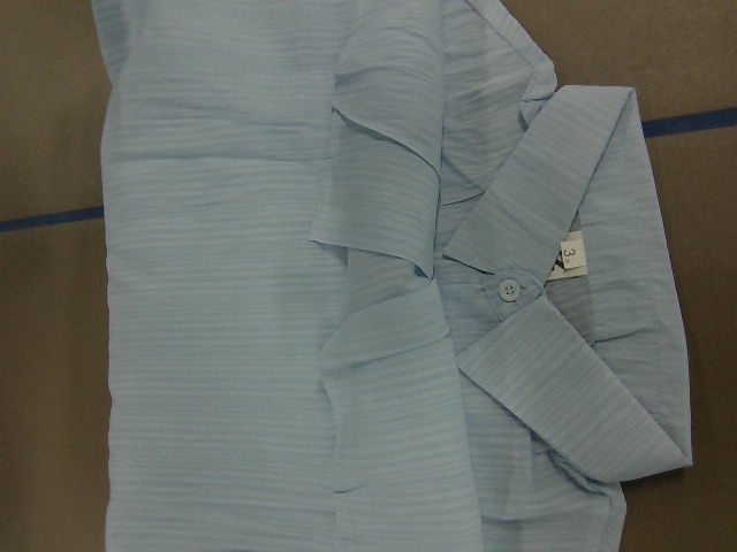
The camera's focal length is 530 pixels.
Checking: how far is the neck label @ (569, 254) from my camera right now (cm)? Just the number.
29.5
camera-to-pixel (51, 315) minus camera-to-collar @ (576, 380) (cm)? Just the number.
14.4
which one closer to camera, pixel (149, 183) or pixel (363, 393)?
pixel (363, 393)
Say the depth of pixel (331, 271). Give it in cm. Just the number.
34.4
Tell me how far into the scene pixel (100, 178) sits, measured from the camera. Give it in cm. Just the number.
43.3
